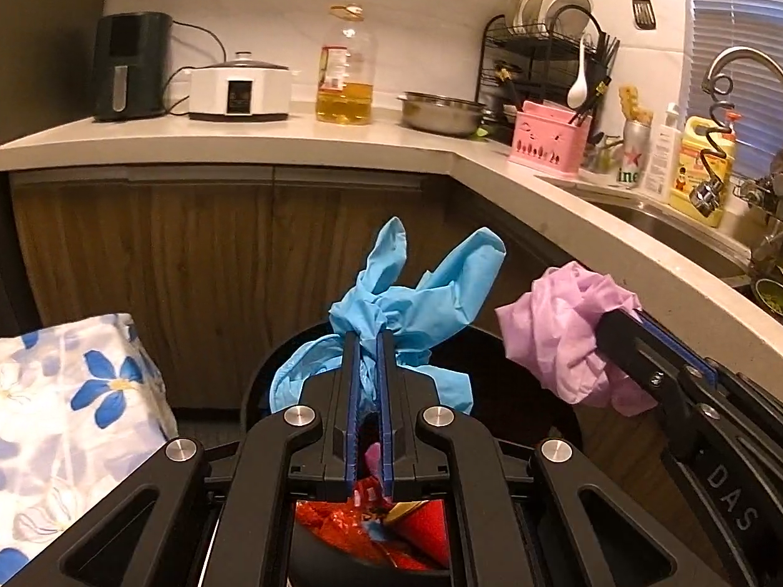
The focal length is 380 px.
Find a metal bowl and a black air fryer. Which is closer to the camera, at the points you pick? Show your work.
Metal bowl: at (441, 111), depth ≈ 100.6 cm
Black air fryer: at (130, 67), depth ≈ 74.2 cm
Comparison: 74.2 < 100.6
Closer: black air fryer
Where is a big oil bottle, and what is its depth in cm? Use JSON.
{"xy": [346, 67], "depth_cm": 91.2}
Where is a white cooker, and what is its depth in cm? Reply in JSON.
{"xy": [240, 86], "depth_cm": 78.6}
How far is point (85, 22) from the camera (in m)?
0.730
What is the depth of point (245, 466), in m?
0.060
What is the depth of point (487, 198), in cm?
62.3
